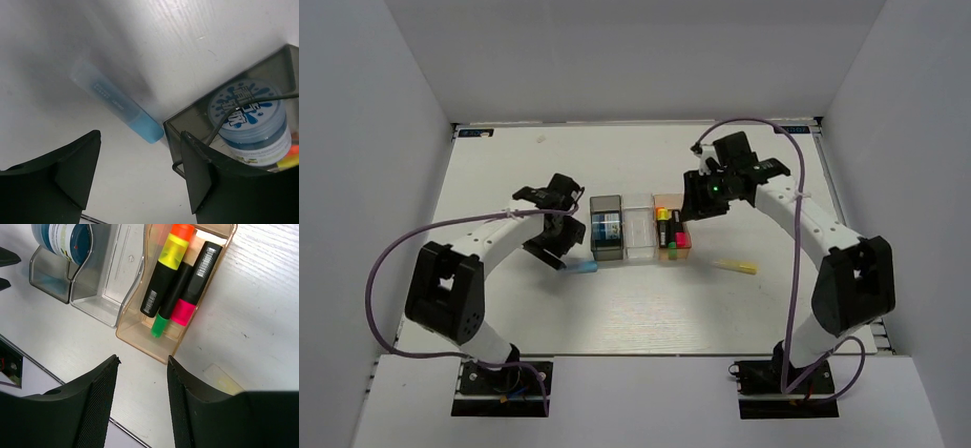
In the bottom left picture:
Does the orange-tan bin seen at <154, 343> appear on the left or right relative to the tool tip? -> right
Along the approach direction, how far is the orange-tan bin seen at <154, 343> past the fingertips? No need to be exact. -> about 3 inches
